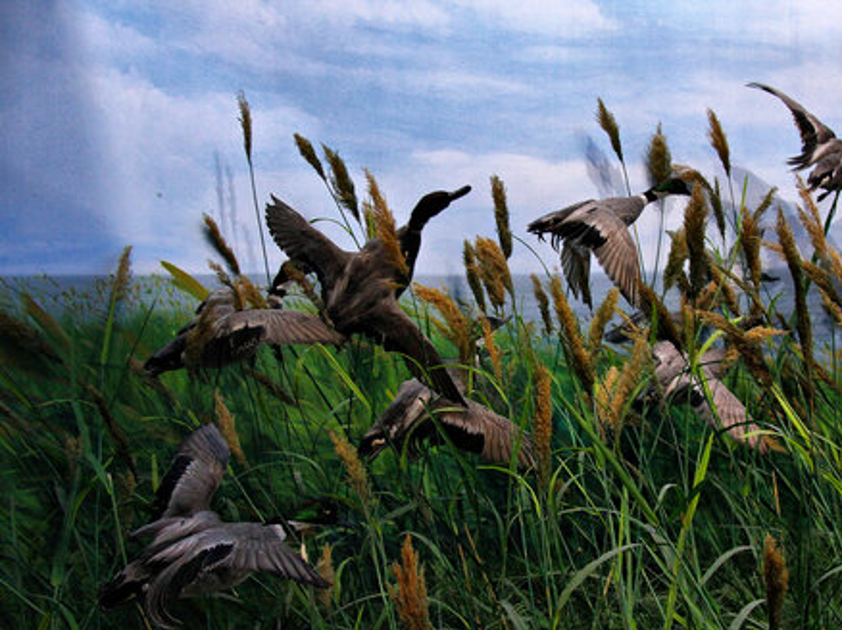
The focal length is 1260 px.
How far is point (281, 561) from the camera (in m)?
3.663
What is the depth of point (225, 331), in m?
4.396
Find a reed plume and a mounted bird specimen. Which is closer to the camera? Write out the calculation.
Reed plume: at (414, 604), depth ~ 309.1 cm
Mounted bird specimen: at (198, 538), depth ~ 383.4 cm
Compare the depths: 309.1 < 383.4
Closer: reed plume
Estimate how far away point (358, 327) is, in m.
4.628
